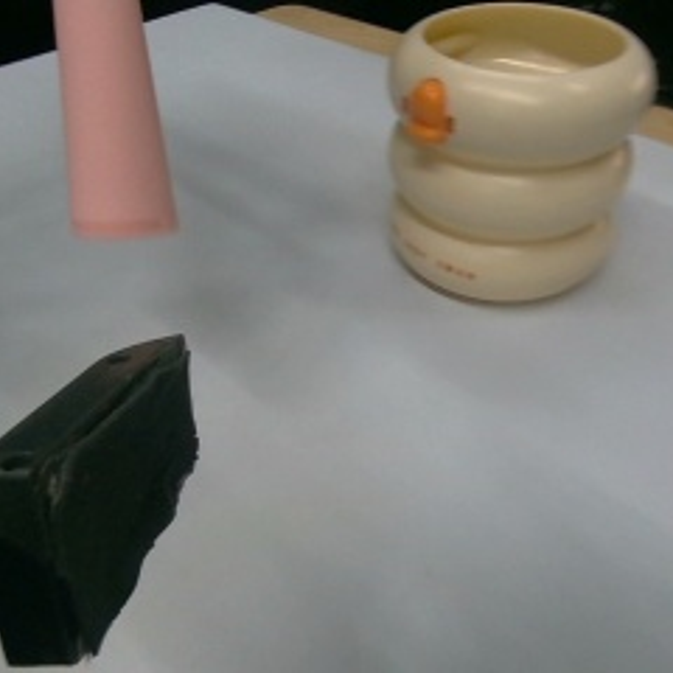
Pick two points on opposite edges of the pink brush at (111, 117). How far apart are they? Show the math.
Actual span ≈ 2.5 cm
Opposite edges: (66, 121), (158, 113)
Apparent span = √((158 - 66)² + (121 - 113)²) = 92 px
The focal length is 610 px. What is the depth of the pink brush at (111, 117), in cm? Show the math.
Distance = focal length · actual span / apparent span = 610 · 2.5 / 92 = 16.6 cm
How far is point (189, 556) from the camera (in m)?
0.188
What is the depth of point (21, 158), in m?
0.372
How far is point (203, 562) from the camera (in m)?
0.187
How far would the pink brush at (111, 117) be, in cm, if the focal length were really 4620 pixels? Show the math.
Distance = focal length · actual span / apparent span = 4620 · 2.5 / 92 = 125.5 cm
